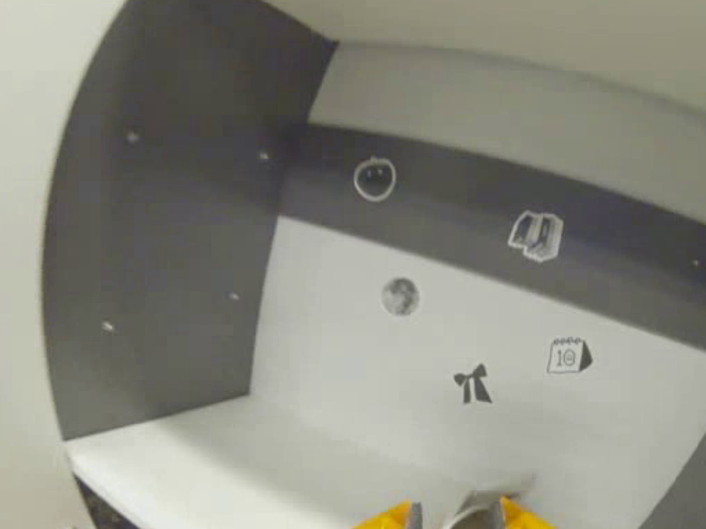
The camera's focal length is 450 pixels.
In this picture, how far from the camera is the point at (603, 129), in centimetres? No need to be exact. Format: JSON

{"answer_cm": 33}

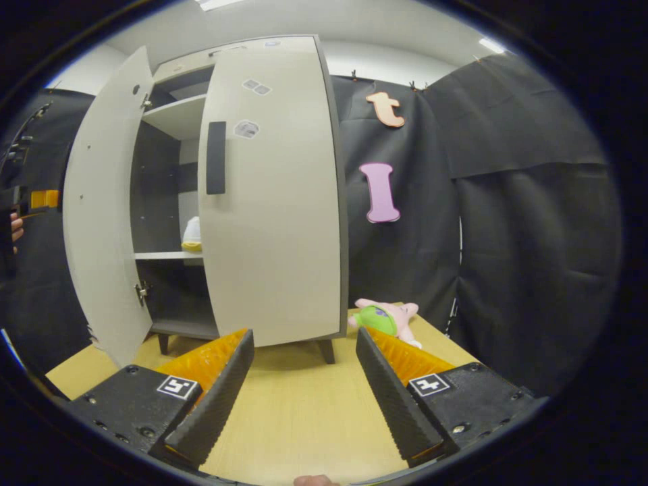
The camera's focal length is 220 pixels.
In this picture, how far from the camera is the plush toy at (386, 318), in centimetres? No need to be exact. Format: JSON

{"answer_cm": 56}

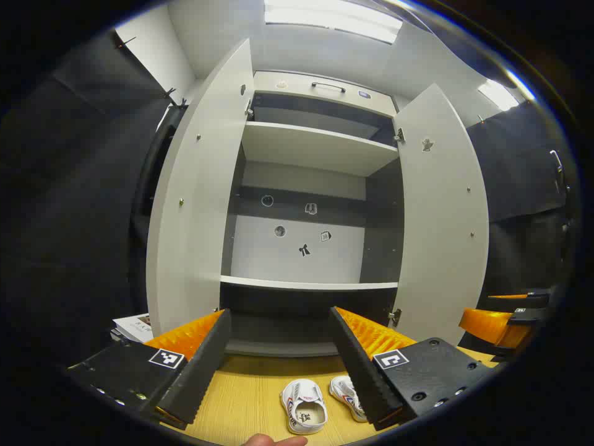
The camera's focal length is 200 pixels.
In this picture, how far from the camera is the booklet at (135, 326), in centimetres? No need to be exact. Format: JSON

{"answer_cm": 40}

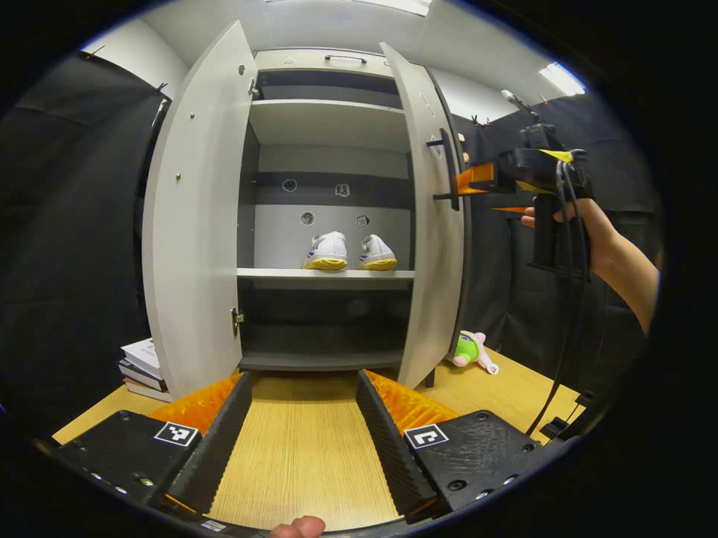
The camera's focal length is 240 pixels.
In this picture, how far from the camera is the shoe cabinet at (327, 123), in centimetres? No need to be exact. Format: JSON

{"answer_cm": 50}

